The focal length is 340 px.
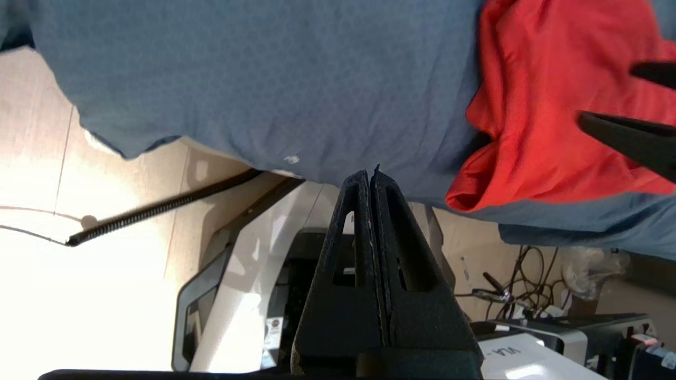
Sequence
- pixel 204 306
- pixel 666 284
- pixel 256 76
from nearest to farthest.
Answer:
1. pixel 256 76
2. pixel 204 306
3. pixel 666 284

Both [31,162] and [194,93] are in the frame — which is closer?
[194,93]

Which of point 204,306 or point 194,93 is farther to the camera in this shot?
point 204,306

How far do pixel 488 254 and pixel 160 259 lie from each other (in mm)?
941

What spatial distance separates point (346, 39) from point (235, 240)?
0.40 metres

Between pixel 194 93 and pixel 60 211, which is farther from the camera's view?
pixel 60 211

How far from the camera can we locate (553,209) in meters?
0.40

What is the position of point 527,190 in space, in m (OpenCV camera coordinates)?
(0.168, -0.004, 0.303)

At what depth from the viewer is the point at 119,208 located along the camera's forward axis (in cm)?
64.6

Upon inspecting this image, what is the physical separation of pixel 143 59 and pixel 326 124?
0.397ft

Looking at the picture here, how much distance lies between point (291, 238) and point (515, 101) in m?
0.40

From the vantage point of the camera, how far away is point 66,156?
596 mm

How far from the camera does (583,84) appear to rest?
28.0 centimetres

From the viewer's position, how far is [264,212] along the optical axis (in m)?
0.54

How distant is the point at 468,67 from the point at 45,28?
0.894ft

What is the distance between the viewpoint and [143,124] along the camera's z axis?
24.6 cm

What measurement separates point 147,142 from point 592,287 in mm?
1533

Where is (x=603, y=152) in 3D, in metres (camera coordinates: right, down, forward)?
(0.251, -0.039, 0.320)

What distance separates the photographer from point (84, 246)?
2.067 feet

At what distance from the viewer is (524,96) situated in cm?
25.5

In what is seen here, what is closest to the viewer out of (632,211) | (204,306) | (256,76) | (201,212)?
(256,76)

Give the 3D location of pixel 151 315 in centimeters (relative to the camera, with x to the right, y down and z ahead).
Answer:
(-38.9, 25.4, 70.8)

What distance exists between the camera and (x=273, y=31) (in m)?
0.19
